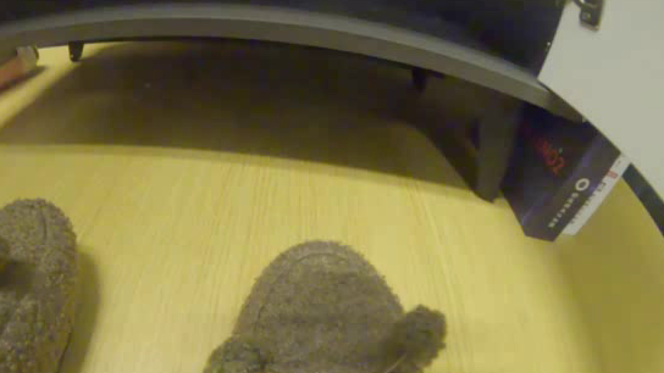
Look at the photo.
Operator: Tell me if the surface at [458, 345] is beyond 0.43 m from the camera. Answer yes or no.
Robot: No
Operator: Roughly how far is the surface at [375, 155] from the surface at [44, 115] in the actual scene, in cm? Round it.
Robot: 31 cm
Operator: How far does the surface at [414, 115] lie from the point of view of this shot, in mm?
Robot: 404 mm
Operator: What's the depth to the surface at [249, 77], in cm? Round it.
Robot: 41 cm
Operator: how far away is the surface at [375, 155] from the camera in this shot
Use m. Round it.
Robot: 0.32 m
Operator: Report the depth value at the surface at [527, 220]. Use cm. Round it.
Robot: 28 cm
